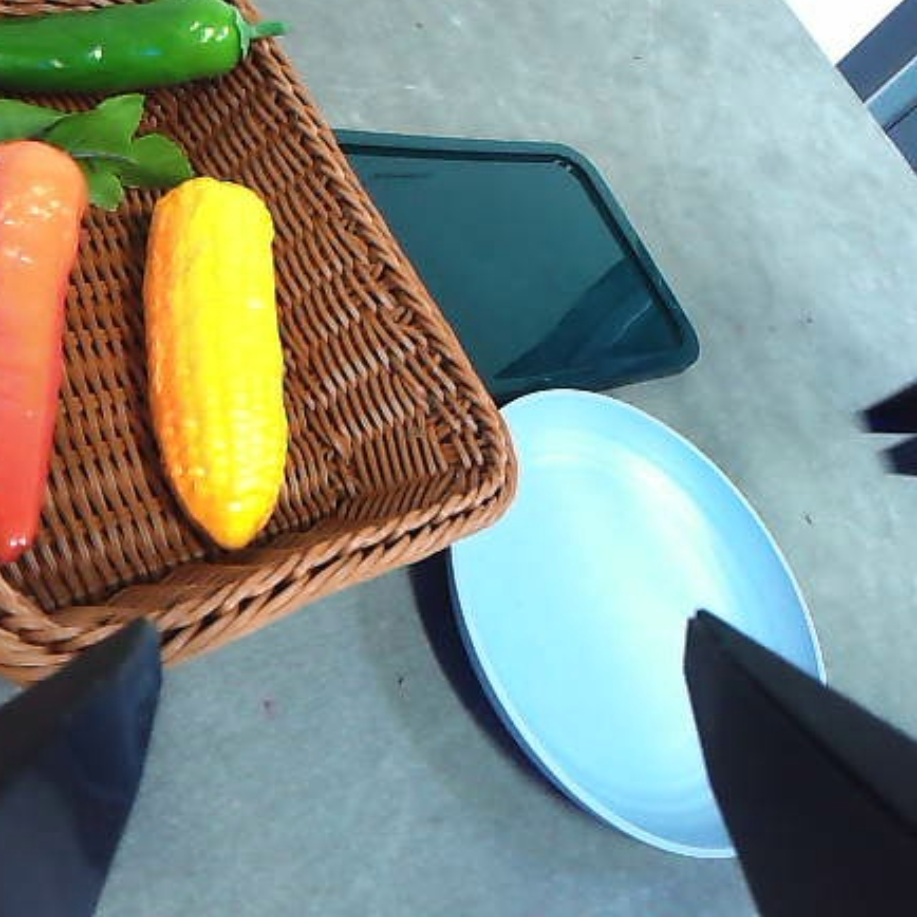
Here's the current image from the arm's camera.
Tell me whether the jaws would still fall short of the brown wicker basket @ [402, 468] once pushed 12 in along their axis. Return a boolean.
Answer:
false
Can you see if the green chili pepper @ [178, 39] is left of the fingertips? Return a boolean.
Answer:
true
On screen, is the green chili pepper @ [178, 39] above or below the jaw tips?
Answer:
above
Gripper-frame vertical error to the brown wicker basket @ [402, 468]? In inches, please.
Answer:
2.9 in down
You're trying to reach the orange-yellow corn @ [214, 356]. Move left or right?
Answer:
left
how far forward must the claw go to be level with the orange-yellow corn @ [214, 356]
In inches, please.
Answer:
7.5 in
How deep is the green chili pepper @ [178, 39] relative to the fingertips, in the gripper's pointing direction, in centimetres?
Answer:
29.6 cm
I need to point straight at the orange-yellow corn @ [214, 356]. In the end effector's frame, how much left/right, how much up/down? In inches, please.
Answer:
2.7 in left, 0.8 in down
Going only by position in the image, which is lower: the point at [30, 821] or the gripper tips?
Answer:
the point at [30, 821]
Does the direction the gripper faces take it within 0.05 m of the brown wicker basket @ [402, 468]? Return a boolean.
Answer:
false
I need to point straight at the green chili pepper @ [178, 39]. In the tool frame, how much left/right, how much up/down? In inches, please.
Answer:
3.8 in left, 3.0 in up
